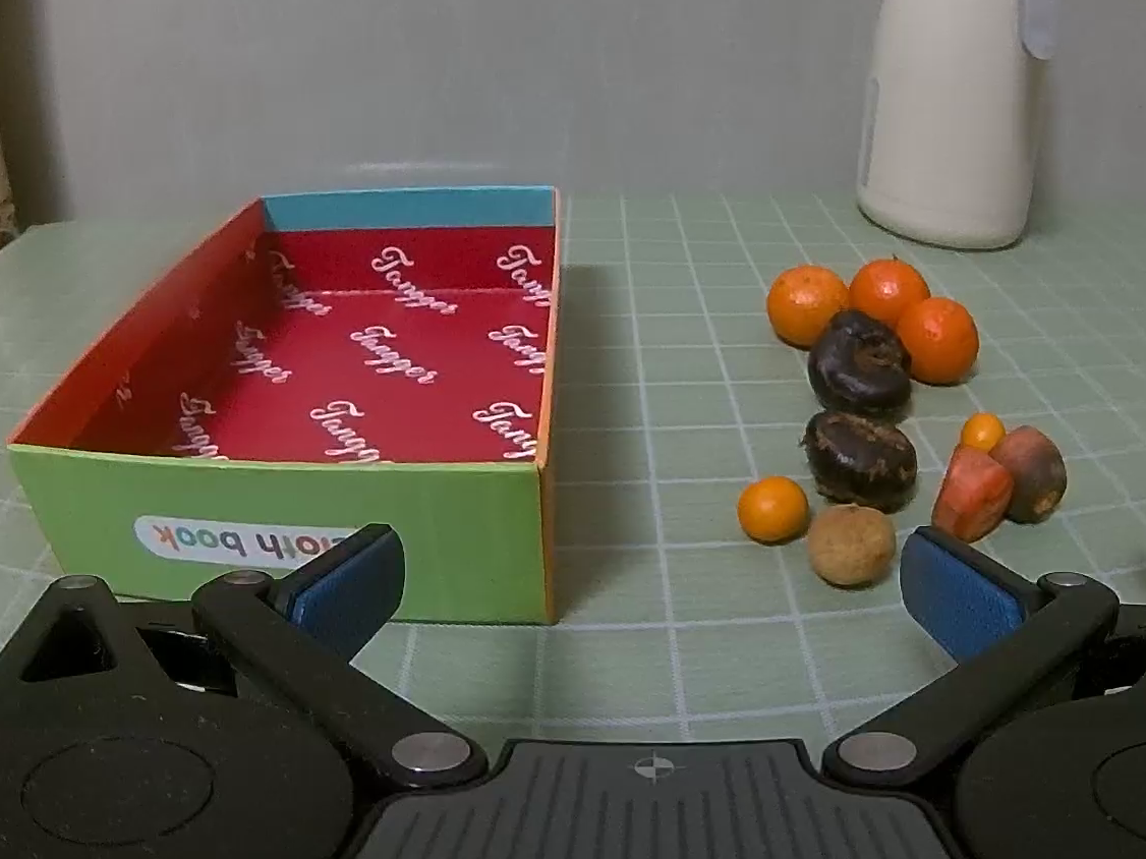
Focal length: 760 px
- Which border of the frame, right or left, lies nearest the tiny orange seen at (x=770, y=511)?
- Right
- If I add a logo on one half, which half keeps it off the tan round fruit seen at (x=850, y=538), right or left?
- Left
